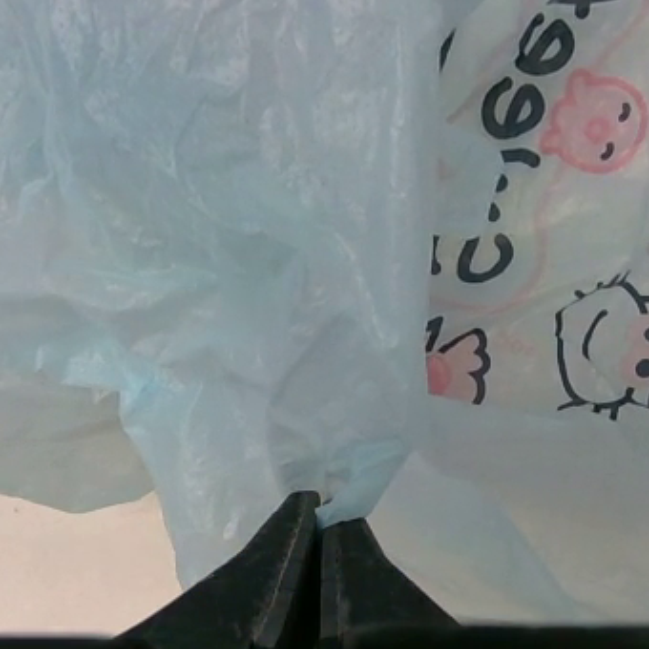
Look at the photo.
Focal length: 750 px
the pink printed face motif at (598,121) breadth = 1.4 inches.
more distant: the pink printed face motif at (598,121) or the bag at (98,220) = The pink printed face motif.
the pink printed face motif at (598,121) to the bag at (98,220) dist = 7.3 inches.
